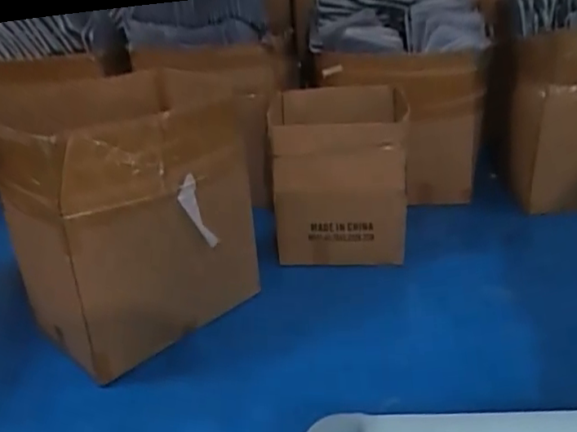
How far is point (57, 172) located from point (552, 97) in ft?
5.627

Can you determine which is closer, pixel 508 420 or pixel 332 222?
pixel 508 420

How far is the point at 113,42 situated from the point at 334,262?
41.54 inches

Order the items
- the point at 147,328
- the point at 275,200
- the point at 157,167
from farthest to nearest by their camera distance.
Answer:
1. the point at 275,200
2. the point at 147,328
3. the point at 157,167

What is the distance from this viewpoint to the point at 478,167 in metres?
2.760

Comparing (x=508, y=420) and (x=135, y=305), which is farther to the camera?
(x=135, y=305)

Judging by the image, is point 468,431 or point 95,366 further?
point 95,366

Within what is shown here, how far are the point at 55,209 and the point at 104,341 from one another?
35.9 cm

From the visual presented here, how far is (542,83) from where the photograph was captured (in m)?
2.076

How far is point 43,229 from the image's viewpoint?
54.51 inches

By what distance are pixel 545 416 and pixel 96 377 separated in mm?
1285

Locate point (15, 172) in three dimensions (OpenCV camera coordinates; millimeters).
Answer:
(-632, -101, 1351)

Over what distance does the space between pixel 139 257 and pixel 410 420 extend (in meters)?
1.146

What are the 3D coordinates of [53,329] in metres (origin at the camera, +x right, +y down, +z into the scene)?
(-0.645, 0.313, 1.606)

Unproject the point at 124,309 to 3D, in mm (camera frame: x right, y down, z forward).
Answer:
(-409, 233, 1463)

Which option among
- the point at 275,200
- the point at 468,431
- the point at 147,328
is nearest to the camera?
the point at 468,431

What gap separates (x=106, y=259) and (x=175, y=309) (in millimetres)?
265

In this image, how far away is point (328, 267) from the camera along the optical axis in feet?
6.809

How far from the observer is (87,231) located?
1.391 metres

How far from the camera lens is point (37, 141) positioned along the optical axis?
124.1 centimetres

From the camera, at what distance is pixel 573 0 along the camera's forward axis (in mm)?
2166

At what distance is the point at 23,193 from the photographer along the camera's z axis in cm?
136.8

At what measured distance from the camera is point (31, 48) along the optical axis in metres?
1.982
